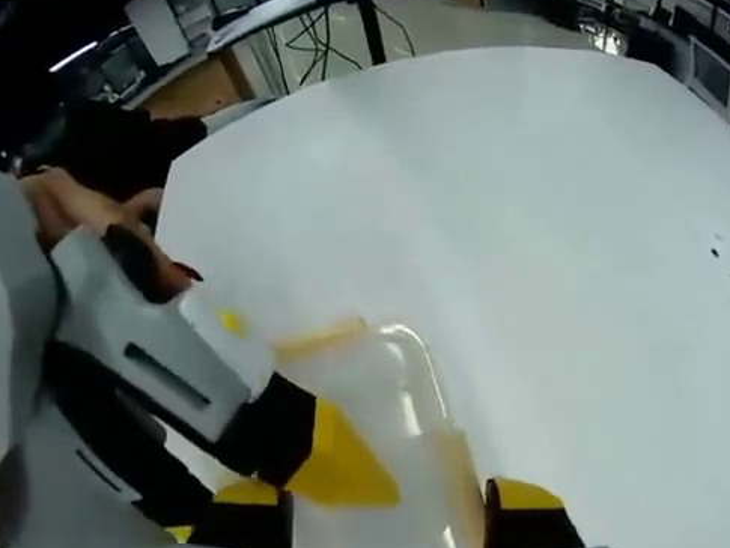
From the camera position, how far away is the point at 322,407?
0.276ft

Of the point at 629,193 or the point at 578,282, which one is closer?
the point at 578,282

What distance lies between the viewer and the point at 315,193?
0.30 m

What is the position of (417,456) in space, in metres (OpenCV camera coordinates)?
(0.031, 0.110, 0.166)

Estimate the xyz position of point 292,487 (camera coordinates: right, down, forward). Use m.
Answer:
(-0.021, 0.058, 0.072)

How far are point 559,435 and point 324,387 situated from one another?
6.28 inches

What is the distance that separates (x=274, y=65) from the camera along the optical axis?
1.37 m

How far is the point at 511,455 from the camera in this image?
0.15 m

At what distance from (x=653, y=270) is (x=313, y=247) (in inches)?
11.73

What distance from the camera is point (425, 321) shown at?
211 mm

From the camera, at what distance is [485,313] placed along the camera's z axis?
20.4cm

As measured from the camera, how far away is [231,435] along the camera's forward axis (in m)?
0.07

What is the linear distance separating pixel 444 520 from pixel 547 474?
0.07m

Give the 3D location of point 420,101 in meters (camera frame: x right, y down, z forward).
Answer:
(0.066, -0.224, 0.359)

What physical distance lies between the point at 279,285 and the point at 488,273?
0.16m

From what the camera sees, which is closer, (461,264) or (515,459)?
(515,459)

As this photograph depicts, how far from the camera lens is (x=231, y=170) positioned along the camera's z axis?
36.8 centimetres

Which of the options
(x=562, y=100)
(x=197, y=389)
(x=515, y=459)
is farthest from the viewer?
(x=562, y=100)

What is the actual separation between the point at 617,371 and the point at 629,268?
92 mm

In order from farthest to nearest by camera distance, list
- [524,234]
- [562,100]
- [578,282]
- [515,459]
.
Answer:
[562,100] → [524,234] → [578,282] → [515,459]

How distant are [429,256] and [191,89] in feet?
5.81

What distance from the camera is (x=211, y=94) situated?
136.2 centimetres

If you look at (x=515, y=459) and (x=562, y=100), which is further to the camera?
(x=562, y=100)
